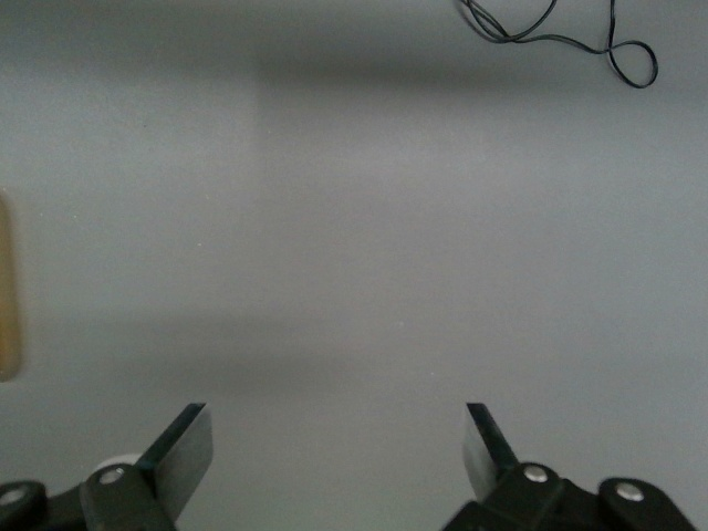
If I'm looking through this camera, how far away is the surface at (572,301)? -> 0.601 m
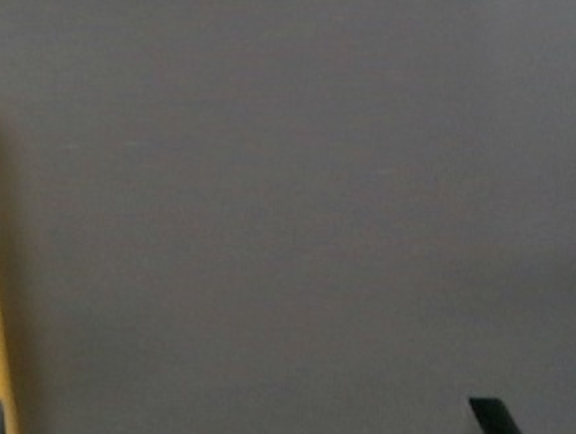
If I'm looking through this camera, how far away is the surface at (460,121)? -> 0.524 m
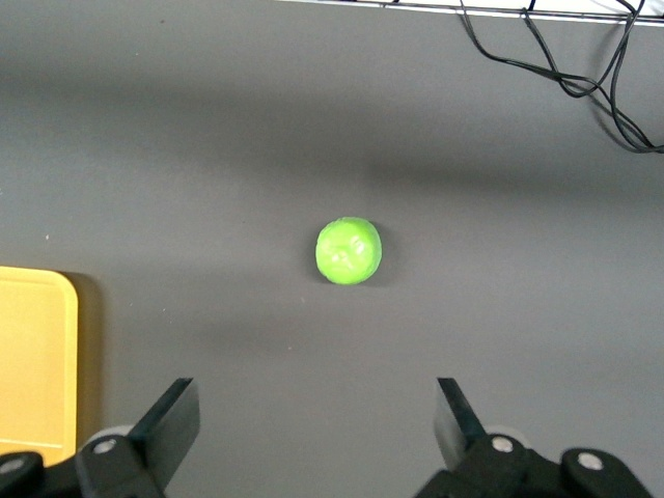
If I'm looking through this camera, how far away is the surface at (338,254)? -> 0.406 m
